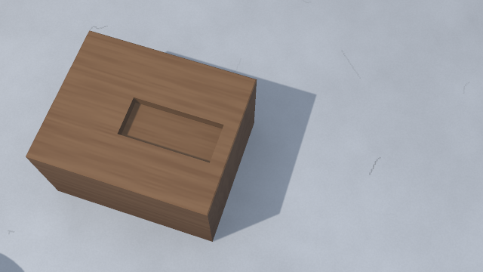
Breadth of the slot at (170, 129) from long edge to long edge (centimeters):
2
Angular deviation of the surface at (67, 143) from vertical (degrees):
90
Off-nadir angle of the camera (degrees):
23
